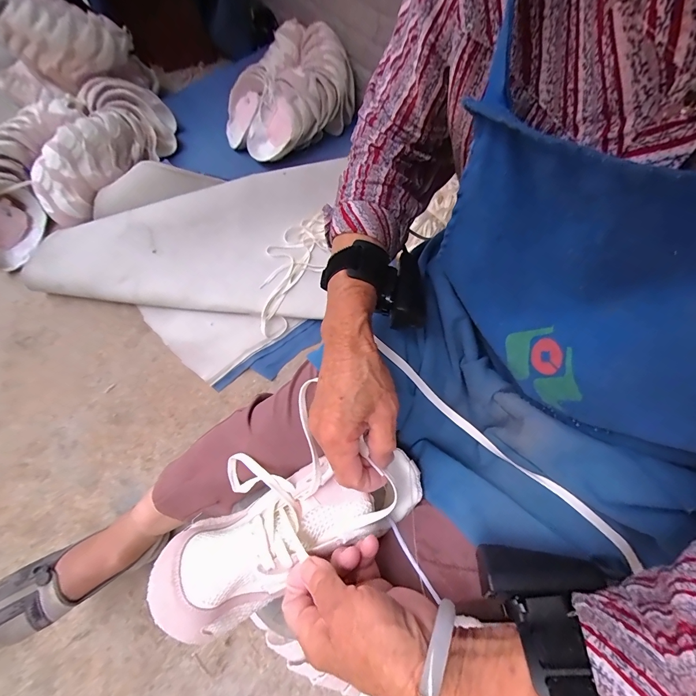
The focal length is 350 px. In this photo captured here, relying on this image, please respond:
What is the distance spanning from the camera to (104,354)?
769 millimetres

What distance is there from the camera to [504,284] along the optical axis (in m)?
0.259

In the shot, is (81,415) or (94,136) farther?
(94,136)

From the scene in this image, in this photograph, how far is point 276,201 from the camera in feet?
2.844

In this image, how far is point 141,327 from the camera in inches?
30.99

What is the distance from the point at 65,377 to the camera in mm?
741

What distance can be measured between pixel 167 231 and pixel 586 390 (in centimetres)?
88.2

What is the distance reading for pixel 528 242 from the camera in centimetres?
22.0

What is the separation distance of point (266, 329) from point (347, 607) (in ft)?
1.984

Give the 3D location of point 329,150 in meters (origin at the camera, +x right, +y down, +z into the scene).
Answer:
(-0.054, -0.581, 1.021)

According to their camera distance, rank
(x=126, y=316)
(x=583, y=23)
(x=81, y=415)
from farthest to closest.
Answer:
(x=126, y=316) > (x=81, y=415) > (x=583, y=23)

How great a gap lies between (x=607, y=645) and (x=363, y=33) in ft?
3.941

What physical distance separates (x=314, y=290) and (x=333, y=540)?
59.6 centimetres

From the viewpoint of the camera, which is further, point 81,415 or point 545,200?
point 81,415

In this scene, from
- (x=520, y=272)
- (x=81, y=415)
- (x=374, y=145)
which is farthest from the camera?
(x=81, y=415)

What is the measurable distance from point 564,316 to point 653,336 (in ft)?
0.167

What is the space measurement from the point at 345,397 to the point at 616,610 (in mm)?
191

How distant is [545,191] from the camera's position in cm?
18.9

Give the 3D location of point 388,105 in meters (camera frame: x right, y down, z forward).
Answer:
(0.033, -0.197, 0.282)

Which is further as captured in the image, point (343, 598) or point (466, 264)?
point (466, 264)

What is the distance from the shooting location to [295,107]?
92.7 centimetres

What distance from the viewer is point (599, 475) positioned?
27.0 cm

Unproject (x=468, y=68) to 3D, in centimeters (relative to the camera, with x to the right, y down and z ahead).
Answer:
(7.4, -17.1, 21.2)
